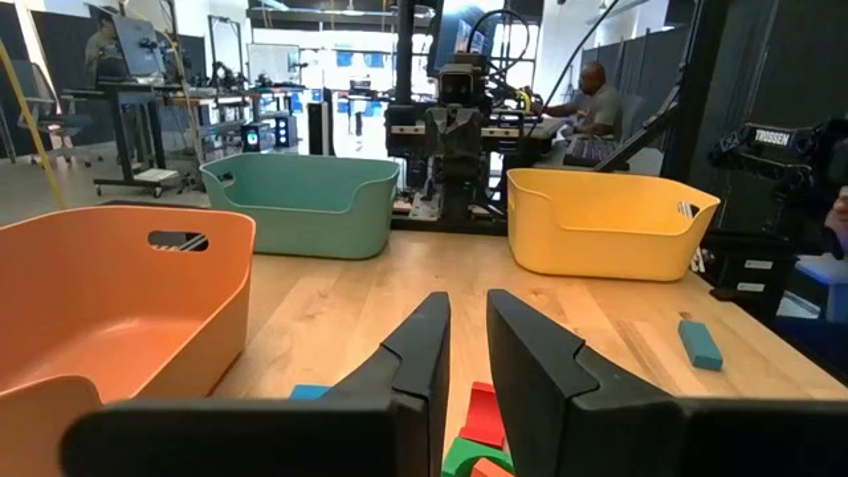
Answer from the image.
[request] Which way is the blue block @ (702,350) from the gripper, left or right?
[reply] The blue block @ (702,350)? right.
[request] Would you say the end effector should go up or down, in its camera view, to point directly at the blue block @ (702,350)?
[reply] Direction: down.
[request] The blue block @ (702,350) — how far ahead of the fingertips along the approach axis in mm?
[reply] 257 mm.
